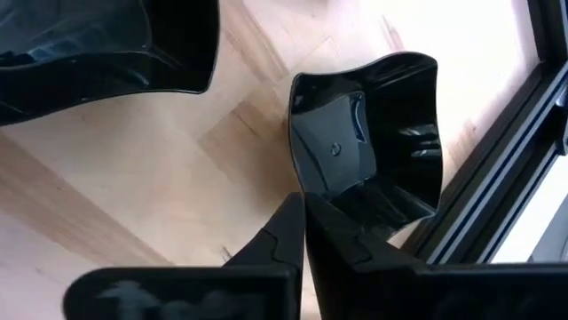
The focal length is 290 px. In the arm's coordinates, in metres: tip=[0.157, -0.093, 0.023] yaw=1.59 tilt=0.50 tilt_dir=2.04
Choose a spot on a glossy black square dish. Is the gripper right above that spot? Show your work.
Glossy black square dish: pixel (368, 133)
Where the gripper would land: (269, 185)
Offset right in the image ≈ 0.059 m
Offset up in the image ≈ 0.024 m
Image right, in the arm's axes = (cos(yaw), sin(yaw)) = (cos(1.59), sin(1.59)) = (-0.019, 1.000)
Image up, in the arm's axes = (-sin(yaw), cos(yaw)) = (-1.000, -0.019)
Move = offset right × image right + offset up × image up = 0.059 × (-0.019, 1.000) + 0.024 × (-1.000, -0.019) = (-0.025, 0.059) m
Target = tip + move = (0.157, -0.093) + (-0.025, 0.059) = (0.132, -0.034) m
Distance to move = √((-0.025)² + 0.059²) = 0.064 m
Lined up (within 0.02 m)? 0.064 ≥ 0.02, so no
